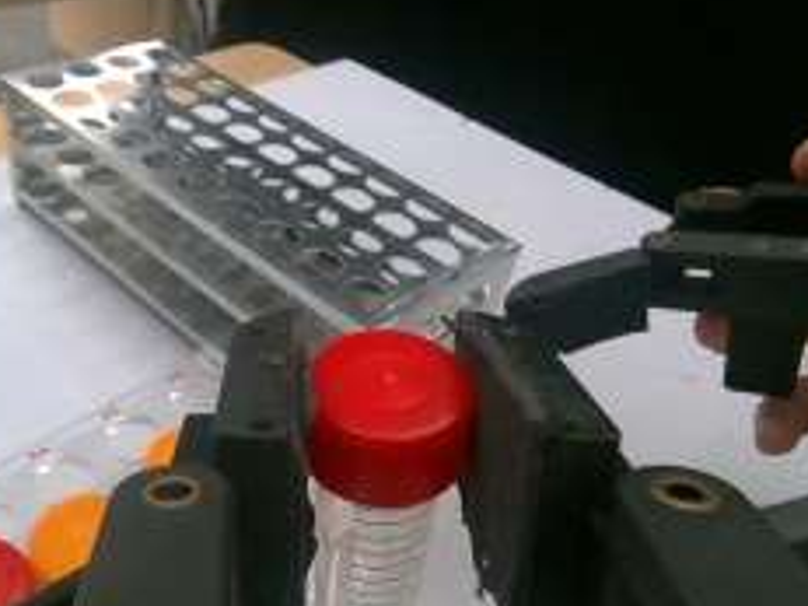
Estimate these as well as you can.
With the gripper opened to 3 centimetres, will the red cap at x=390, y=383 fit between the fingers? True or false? True
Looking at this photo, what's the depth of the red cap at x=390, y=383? Approximately 10.2 centimetres
